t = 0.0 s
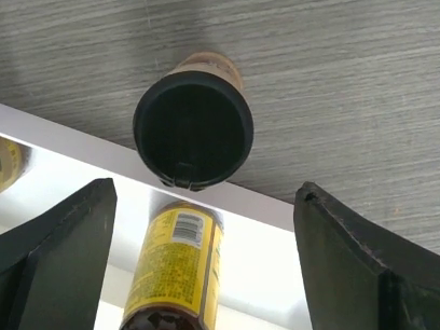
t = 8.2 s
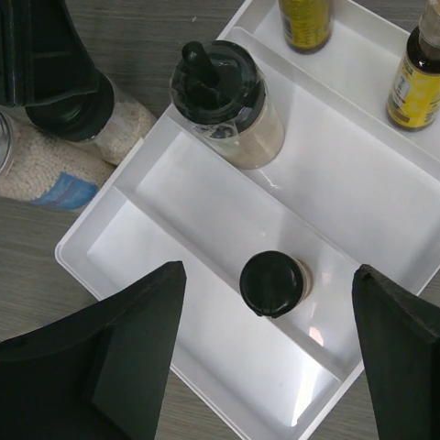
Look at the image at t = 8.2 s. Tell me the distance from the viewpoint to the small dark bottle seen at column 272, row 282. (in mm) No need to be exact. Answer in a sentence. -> I'd say 246 mm.
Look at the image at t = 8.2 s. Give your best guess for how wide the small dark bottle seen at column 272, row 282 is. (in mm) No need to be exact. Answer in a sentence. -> I'd say 42 mm.
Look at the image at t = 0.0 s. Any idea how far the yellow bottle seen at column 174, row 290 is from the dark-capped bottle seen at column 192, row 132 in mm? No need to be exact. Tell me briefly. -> Roughly 71 mm in a straight line.
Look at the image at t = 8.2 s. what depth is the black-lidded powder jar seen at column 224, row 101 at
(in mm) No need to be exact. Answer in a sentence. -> The black-lidded powder jar seen at column 224, row 101 sits about 263 mm away.
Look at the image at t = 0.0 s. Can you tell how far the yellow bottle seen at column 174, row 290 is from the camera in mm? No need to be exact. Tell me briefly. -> Depth: 186 mm.
